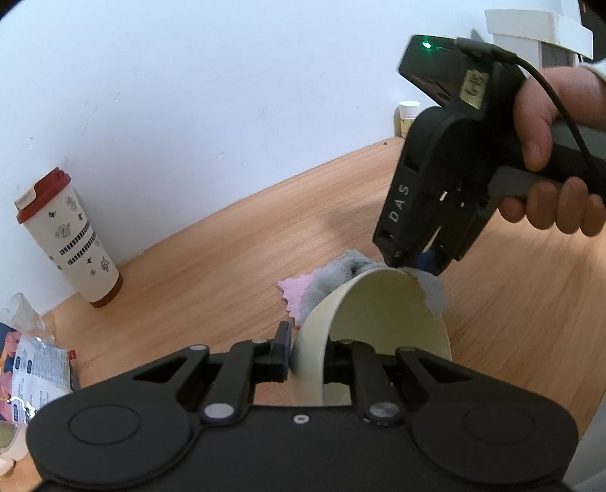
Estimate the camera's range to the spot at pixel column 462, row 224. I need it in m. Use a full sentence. The spot at pixel column 462, row 224 is at a depth of 0.155 m.
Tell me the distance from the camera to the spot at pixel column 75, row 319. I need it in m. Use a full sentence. The camera depth at the spot at pixel column 75, row 319 is 0.297 m.
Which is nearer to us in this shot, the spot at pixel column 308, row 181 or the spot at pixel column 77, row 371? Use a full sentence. Between the spot at pixel column 308, row 181 and the spot at pixel column 77, row 371, the one that comes first in depth is the spot at pixel column 77, row 371.
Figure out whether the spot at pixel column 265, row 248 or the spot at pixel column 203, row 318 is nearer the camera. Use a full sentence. Between the spot at pixel column 203, row 318 and the spot at pixel column 265, row 248, the one closer to the camera is the spot at pixel column 203, row 318.
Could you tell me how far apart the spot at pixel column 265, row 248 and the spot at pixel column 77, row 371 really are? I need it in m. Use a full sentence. The vector from the spot at pixel column 265, row 248 to the spot at pixel column 77, row 371 has a length of 0.274 m.
